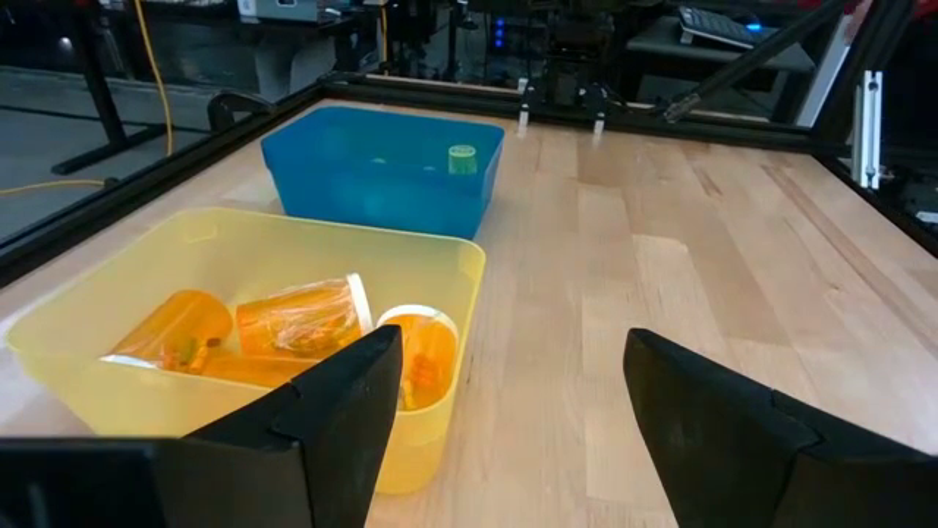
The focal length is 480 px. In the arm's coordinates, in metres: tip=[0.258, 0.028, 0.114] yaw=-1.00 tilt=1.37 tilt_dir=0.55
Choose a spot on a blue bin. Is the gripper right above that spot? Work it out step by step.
Blue bin: pixel (408, 188)
Spot straight below the gripper: below the image
Offset right in the image ≈ -0.055 m
Offset up in the image ≈ 0.266 m
Image right, in the arm's axes = (cos(yaw), sin(yaw)) = (cos(-1.00), sin(-1.00)) = (0.540, -0.841)
Image up, in the arm's axes = (-sin(yaw), cos(yaw)) = (0.841, 0.540)
Move = offset right × image right + offset up × image up = -0.055 × (0.540, -0.841) + 0.266 × (0.841, 0.540) = (0.194, 0.190) m
Goal = tip + move = (0.258, 0.028) + (0.194, 0.190) = (0.452, 0.218) m
Length of the move = √(0.194² + 0.190²) = 0.272 m
Lined up (within 0.02 m)? 0.272 ≥ 0.02, so no
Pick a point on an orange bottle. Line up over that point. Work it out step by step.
Orange bottle: pixel (304, 323)
Spot straight below the gripper: below the image
Offset right in the image ≈ -0.093 m
Offset up in the image ≈ 0.117 m
Image right, in the arm's axes = (cos(yaw), sin(yaw)) = (cos(-1.00), sin(-1.00)) = (0.540, -0.841)
Image up, in the arm's axes = (-sin(yaw), cos(yaw)) = (0.841, 0.540)
Move = offset right × image right + offset up × image up = -0.093 × (0.540, -0.841) + 0.117 × (0.841, 0.540) = (0.048, 0.141) m
Goal = tip + move = (0.258, 0.028) + (0.048, 0.141) = (0.306, 0.169) m
Length of the move = √(0.048² + 0.141²) = 0.149 m
Already lined up (within 0.02 m)? 0.149 ≥ 0.02, so no
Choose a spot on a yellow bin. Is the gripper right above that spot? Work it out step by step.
Yellow bin: pixel (236, 254)
Spot straight below the gripper: below the image
Offset right in the image ≈ -0.157 m
Offset up in the image ≈ 0.183 m
Image right, in the arm's axes = (cos(yaw), sin(yaw)) = (cos(-1.00), sin(-1.00)) = (0.540, -0.841)
Image up, in the arm's axes = (-sin(yaw), cos(yaw)) = (0.841, 0.540)
Move = offset right × image right + offset up × image up = -0.157 × (0.540, -0.841) + 0.183 × (0.841, 0.540) = (0.069, 0.231) m
Goal = tip + move = (0.258, 0.028) + (0.069, 0.231) = (0.327, 0.259) m
Length of the move = √(0.069² + 0.231²) = 0.241 m
Lined up (within 0.02 m)? 0.241 ≥ 0.02, so no
